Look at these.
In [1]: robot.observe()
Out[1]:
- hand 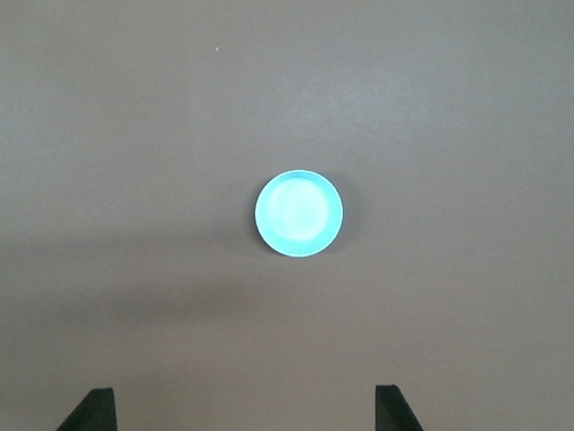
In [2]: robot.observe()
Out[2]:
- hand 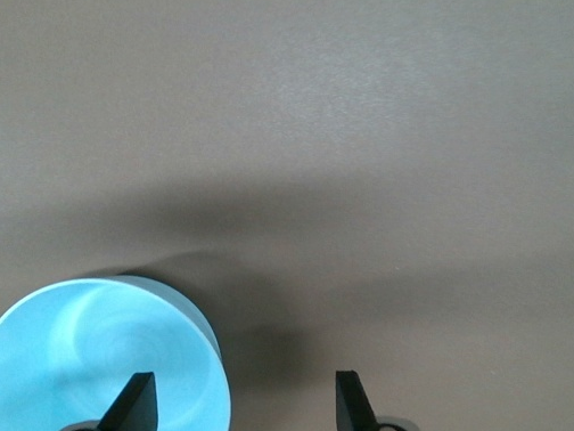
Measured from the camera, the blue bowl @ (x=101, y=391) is 24 cm away.
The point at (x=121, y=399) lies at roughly 13 cm from the camera.
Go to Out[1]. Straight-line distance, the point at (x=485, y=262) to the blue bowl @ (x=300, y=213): 29 cm.
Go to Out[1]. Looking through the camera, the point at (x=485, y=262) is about 66 cm away.
